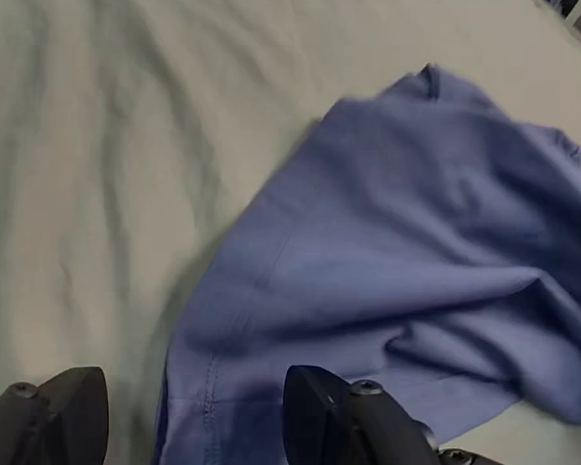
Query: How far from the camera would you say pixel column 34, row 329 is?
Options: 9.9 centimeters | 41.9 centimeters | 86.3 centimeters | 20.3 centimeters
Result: 9.9 centimeters
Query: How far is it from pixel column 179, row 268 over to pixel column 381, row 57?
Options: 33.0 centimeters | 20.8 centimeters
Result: 20.8 centimeters
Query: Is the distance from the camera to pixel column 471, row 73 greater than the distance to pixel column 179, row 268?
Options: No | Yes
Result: Yes
